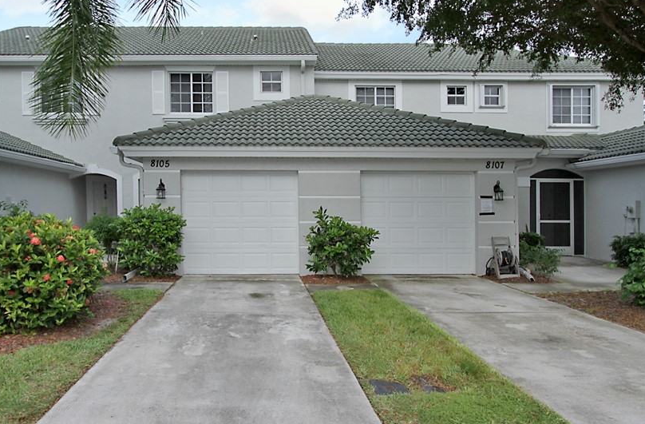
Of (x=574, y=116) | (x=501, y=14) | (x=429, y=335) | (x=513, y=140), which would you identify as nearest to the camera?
(x=429, y=335)

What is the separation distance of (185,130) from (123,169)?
6269 millimetres

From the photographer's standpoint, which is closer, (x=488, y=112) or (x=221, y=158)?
(x=221, y=158)

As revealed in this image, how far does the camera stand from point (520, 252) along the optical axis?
11.8 m

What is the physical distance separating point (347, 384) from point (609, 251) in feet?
41.9

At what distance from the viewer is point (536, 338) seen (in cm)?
653

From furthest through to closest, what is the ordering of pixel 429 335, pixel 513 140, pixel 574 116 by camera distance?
pixel 574 116, pixel 513 140, pixel 429 335

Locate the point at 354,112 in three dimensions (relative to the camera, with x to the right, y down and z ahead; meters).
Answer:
(0.79, -2.55, 12.47)

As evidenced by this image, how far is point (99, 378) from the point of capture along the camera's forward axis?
449cm

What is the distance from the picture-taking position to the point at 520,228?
15556 millimetres

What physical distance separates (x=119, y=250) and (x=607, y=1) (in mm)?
9857

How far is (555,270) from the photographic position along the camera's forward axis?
11.3 meters

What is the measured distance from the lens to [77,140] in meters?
15.7

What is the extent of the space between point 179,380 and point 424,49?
741 inches

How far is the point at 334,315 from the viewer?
23.4 feet

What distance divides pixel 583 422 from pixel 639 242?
10.3m

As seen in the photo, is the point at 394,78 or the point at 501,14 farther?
the point at 394,78

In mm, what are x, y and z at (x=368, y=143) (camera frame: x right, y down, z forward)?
(978, -1506, 10745)

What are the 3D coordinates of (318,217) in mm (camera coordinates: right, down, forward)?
(-99, 117, 10347)

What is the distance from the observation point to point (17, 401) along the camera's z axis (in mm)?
3866

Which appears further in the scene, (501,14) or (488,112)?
(488,112)

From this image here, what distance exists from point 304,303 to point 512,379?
376 cm

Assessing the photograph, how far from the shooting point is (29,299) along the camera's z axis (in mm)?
5532
